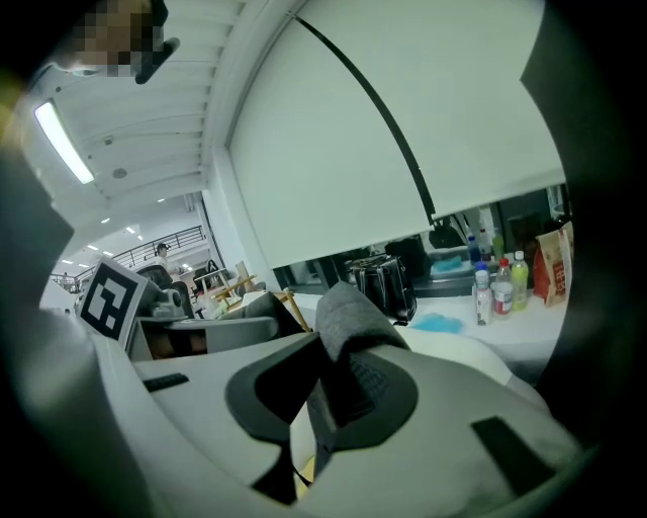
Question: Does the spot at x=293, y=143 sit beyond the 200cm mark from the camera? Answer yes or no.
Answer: no

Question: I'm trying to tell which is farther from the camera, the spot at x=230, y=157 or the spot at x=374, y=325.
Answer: spot at x=230, y=157

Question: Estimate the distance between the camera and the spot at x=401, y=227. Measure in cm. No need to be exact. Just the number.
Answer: 59

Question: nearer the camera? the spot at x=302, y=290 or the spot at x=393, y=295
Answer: spot at x=393, y=295

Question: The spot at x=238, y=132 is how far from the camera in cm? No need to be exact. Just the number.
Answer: 128

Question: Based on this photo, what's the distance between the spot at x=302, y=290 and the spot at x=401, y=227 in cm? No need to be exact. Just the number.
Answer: 128

